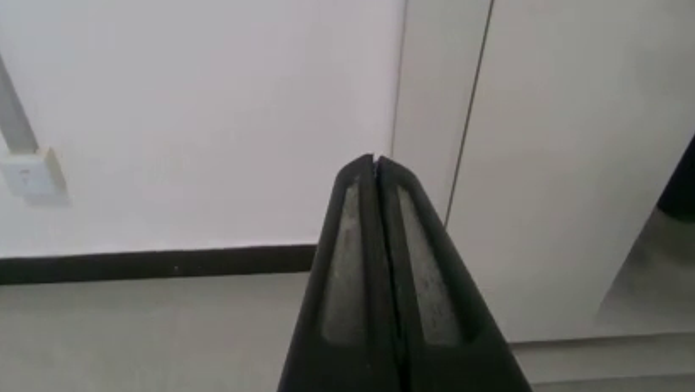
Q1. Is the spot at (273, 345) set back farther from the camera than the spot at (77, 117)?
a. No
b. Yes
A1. b

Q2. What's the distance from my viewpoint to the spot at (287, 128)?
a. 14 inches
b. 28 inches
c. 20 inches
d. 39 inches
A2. b

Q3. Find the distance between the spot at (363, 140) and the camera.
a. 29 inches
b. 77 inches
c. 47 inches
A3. a

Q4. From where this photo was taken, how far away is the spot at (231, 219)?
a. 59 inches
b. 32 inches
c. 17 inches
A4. b

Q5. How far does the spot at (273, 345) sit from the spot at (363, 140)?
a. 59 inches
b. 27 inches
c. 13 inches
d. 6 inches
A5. c

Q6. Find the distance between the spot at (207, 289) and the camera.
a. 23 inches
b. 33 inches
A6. b

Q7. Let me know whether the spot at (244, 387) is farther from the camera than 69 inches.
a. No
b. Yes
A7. a

